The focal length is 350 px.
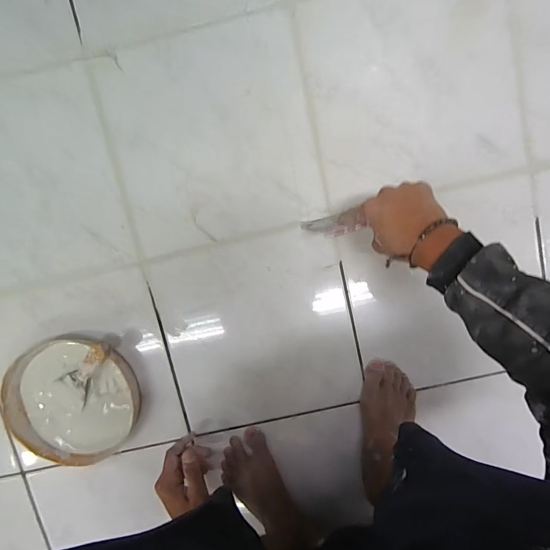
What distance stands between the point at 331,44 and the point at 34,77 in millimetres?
432

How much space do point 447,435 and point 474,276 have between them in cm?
34.7

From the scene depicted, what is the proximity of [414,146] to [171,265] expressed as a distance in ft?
1.340

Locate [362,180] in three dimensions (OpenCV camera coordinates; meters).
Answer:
(0.133, -0.138, 0.548)

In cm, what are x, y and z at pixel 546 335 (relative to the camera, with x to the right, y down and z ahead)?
(23.4, 5.4, 29.1)

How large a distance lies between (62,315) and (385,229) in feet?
1.688

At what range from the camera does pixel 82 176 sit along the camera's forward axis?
22.12 inches

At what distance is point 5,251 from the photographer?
21.98 inches

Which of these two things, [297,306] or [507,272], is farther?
[297,306]

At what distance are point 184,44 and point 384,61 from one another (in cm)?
29.0

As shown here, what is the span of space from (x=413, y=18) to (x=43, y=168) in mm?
577

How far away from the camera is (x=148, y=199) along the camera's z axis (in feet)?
1.801

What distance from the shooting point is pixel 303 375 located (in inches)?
21.80

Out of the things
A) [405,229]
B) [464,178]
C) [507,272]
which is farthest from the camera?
[464,178]

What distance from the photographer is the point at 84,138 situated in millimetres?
561

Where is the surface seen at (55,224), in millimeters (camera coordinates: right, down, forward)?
(-337, -72, 560)

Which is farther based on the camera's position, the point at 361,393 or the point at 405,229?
the point at 361,393

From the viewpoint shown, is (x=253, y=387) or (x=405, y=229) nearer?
(x=405, y=229)

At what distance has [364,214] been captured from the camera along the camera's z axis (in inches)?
16.47

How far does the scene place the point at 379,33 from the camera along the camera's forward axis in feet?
1.773

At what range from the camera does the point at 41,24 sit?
56.4 centimetres

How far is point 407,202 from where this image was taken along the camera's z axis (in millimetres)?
393

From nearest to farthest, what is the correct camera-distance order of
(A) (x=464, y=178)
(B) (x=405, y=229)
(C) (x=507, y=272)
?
(C) (x=507, y=272) → (B) (x=405, y=229) → (A) (x=464, y=178)
